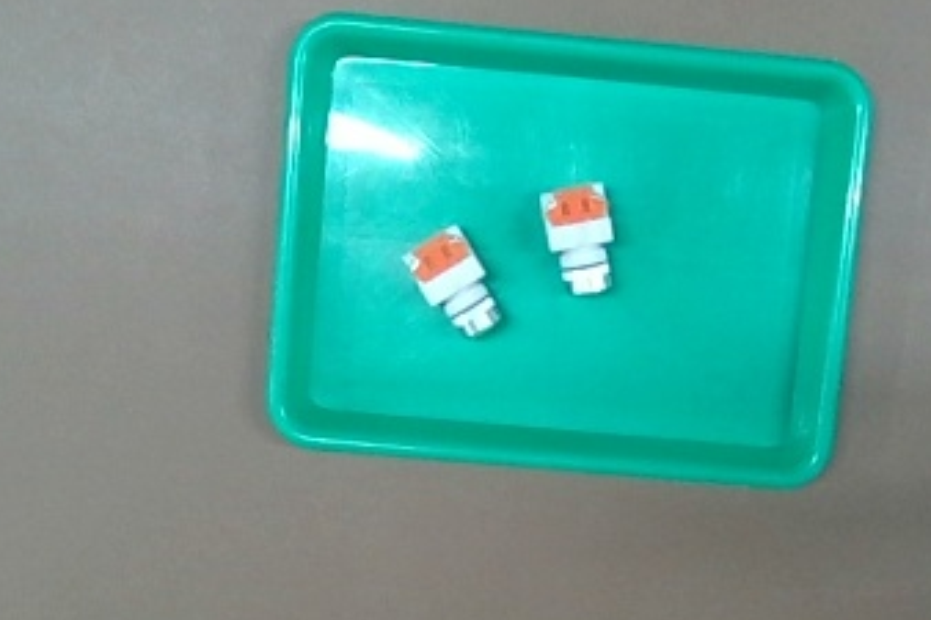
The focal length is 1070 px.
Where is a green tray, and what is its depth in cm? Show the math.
Position in the image: (698, 373)
Opposite edges: (283, 226), (848, 275)
Size in pixels = √((848 − 283)² + (275 − 226)²) = 567 px
Real size ≈ 33.6 cm
Distance from the camera = focal length × real size / size in pixels = 1070 × 33.6 / 567 = 63.4 cm
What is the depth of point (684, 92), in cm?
64.0
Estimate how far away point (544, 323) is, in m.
0.654
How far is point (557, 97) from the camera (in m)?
0.639
